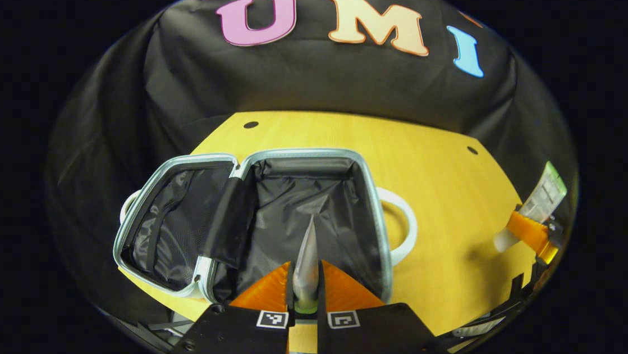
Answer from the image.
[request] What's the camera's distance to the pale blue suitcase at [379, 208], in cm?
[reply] 24.0 cm
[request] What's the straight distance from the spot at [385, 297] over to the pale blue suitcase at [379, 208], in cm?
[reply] 13.8 cm
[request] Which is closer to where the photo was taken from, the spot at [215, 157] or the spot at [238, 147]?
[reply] the spot at [215, 157]
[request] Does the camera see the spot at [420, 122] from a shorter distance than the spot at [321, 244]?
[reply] no
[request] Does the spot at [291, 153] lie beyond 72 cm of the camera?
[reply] no
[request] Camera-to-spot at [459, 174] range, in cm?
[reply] 40.7 cm
